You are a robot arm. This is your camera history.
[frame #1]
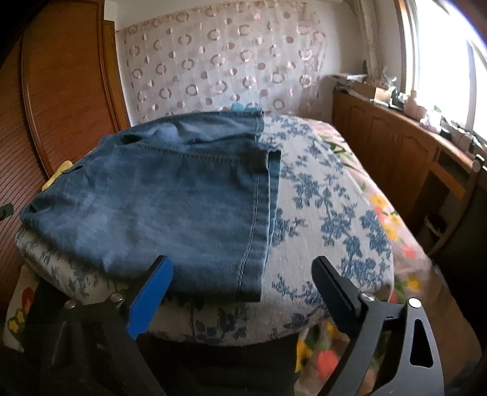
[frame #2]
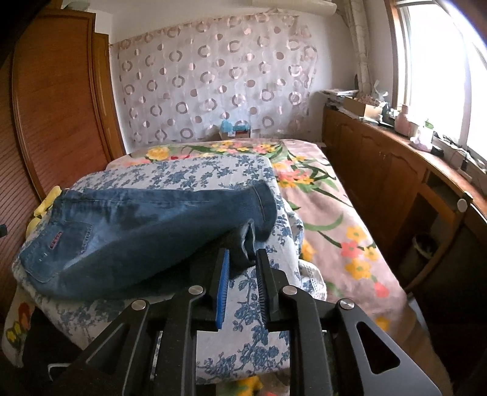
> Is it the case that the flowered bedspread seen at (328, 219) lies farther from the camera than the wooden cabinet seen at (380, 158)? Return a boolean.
false
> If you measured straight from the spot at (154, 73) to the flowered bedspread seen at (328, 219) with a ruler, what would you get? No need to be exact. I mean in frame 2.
roughly 2.2 m
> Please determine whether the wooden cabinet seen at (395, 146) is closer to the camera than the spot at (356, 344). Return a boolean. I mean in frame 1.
false
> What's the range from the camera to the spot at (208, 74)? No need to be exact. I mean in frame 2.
Its depth is about 1.6 m.
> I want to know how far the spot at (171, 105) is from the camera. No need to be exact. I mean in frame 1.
1.8 m from the camera.
